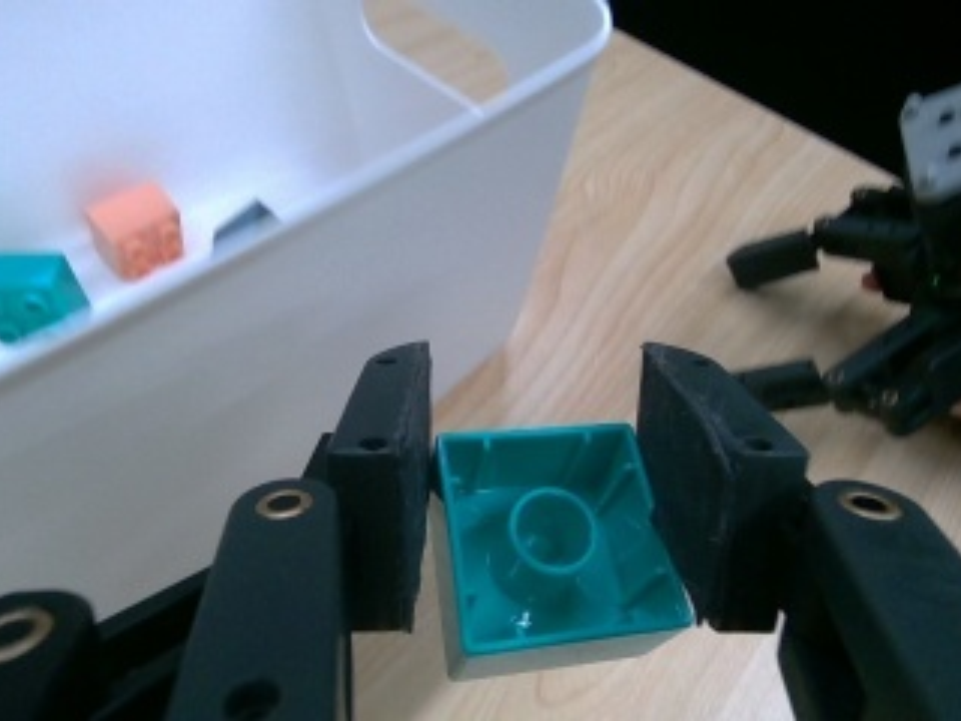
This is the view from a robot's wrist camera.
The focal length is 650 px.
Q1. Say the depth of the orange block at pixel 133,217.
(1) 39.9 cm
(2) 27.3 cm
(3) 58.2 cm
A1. 2

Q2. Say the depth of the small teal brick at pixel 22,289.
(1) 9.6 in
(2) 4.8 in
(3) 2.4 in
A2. 1

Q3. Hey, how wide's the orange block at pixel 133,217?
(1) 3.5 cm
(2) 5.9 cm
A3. 1

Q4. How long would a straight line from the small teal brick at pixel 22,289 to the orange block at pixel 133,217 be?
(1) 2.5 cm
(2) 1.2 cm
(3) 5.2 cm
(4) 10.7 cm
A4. 3

